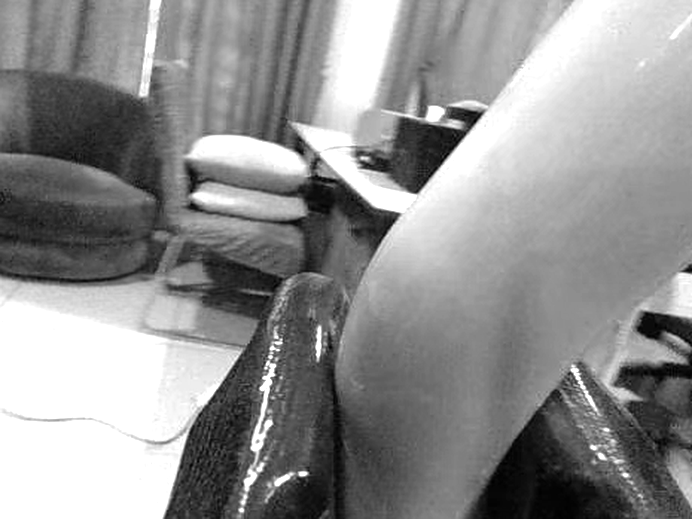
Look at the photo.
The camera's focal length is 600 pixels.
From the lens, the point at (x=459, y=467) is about 0.064m away.
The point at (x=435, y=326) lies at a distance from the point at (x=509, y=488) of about 0.019m.
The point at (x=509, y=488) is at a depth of 0.062m.
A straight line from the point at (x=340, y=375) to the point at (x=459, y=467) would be 0.016m long.
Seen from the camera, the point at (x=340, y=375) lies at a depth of 0.067m.
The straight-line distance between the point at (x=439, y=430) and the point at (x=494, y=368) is 0.009m.
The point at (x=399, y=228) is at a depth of 0.064m.
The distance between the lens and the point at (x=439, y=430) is 0.062m.
